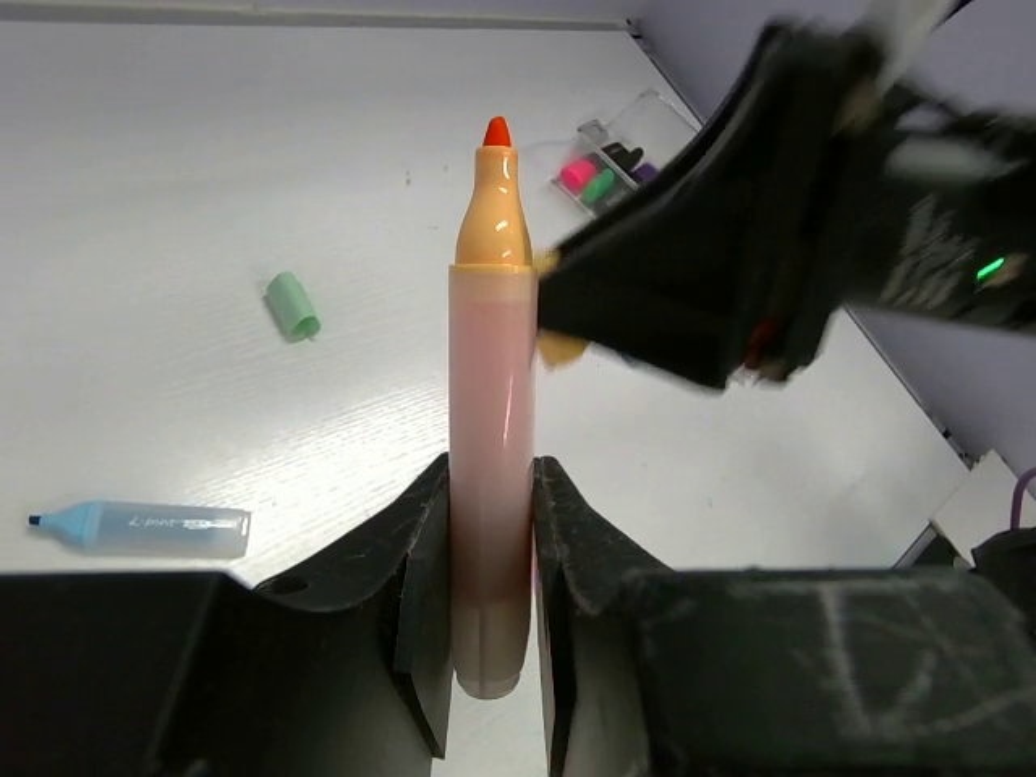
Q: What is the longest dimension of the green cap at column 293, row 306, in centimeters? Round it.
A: 5 cm
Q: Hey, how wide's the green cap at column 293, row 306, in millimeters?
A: 28 mm
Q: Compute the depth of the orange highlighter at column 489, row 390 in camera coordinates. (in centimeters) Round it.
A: 10 cm
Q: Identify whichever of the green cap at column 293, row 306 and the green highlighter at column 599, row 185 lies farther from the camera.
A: the green highlighter
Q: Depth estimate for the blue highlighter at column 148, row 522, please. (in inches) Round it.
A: 13 in
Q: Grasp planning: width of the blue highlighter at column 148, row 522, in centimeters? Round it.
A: 3 cm
